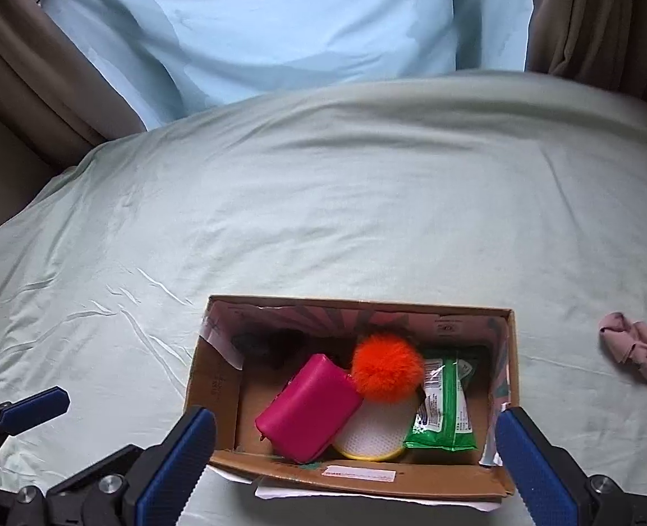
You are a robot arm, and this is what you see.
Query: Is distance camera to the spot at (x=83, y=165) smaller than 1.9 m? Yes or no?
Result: yes
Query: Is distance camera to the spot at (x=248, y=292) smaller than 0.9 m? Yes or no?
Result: yes
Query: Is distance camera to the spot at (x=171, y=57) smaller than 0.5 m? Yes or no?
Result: no
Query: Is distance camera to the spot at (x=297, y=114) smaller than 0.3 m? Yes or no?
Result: no
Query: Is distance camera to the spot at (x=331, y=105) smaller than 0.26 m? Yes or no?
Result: no
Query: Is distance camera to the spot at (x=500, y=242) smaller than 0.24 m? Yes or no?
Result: no
